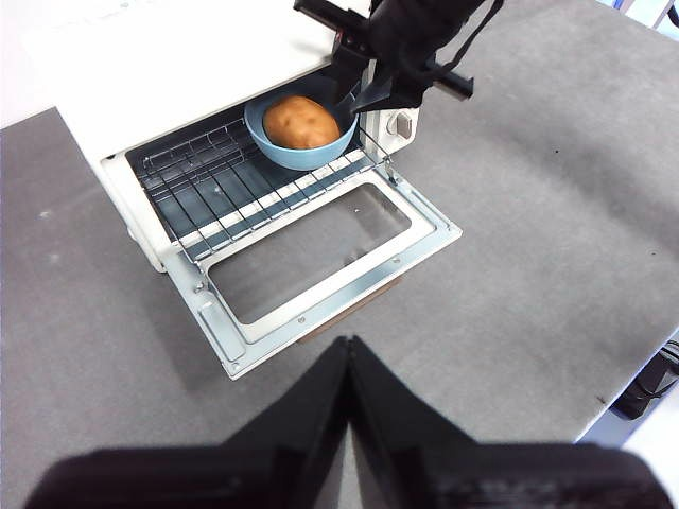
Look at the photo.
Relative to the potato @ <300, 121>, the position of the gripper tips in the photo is lower.
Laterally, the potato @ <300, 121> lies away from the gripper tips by 5.1 centimetres to the left.
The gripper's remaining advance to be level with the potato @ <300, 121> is 42.8 centimetres.
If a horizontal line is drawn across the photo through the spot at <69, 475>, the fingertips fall above it.
